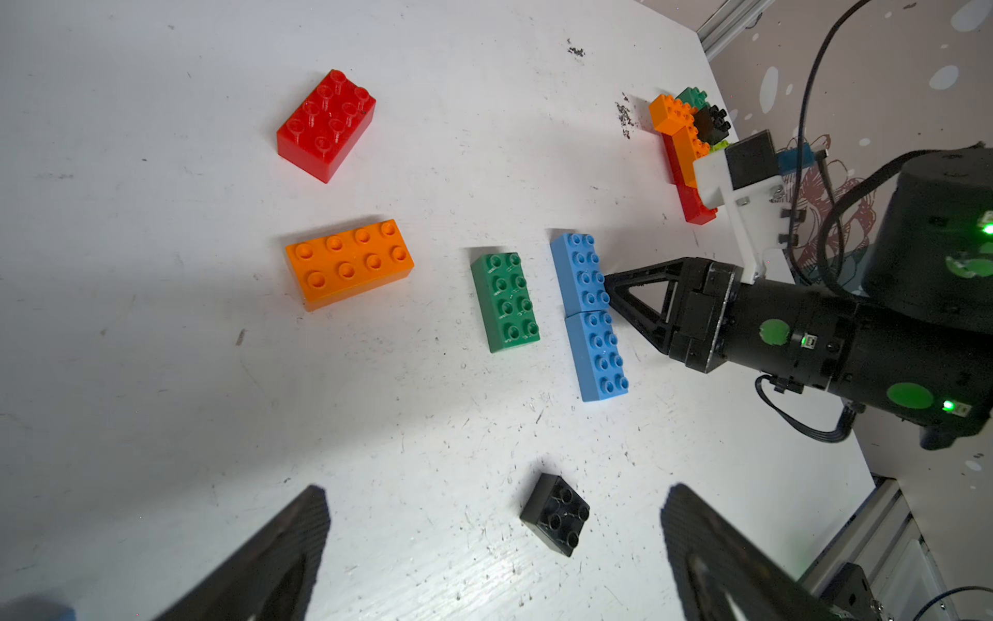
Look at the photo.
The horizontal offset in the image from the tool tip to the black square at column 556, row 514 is 38mm right.
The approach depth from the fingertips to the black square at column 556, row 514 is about 73mm.
